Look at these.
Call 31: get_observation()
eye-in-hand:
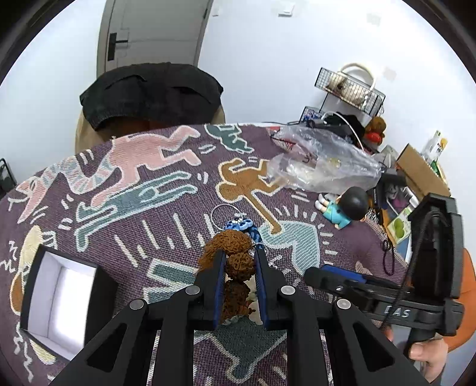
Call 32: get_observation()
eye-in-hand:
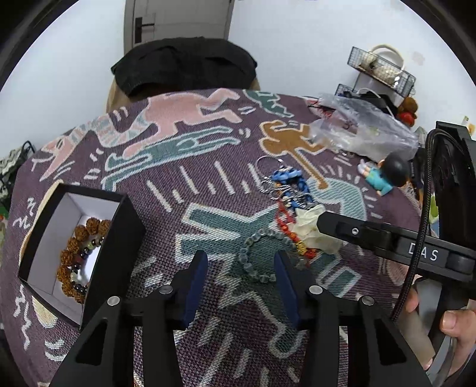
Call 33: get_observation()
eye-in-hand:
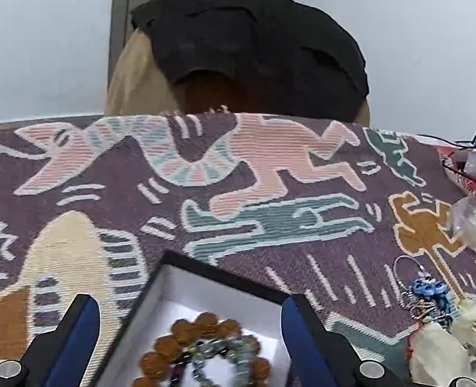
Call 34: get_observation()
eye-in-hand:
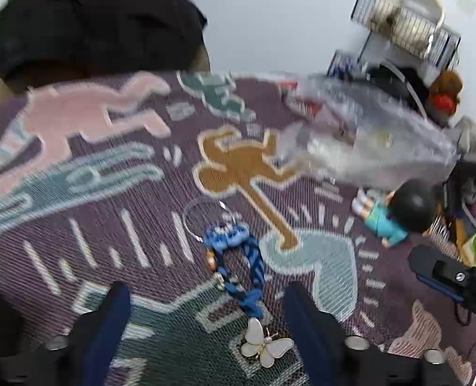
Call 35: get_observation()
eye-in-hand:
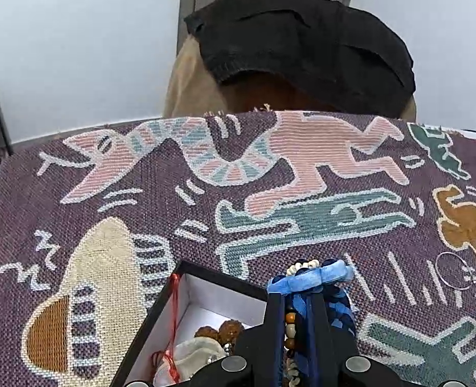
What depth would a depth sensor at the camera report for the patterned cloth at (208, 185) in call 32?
It's 0.222 m away.

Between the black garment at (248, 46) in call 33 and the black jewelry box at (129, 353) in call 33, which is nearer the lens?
It's the black jewelry box.

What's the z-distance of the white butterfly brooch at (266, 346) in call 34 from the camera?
Somewhere near 0.194 m.

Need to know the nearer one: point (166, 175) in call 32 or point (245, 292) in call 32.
The closer one is point (245, 292) in call 32.

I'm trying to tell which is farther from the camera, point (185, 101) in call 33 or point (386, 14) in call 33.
Looks like point (386, 14) in call 33.

